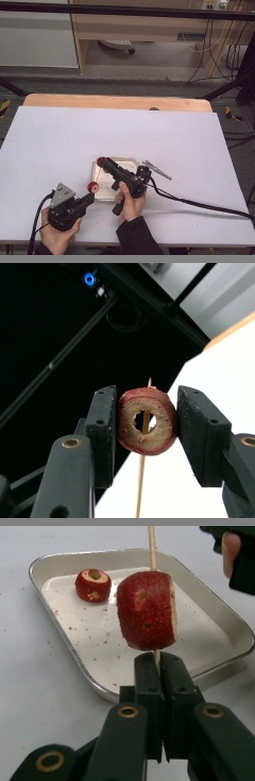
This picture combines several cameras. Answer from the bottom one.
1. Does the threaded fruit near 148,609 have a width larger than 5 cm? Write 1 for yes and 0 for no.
0
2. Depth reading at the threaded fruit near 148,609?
8.1 cm
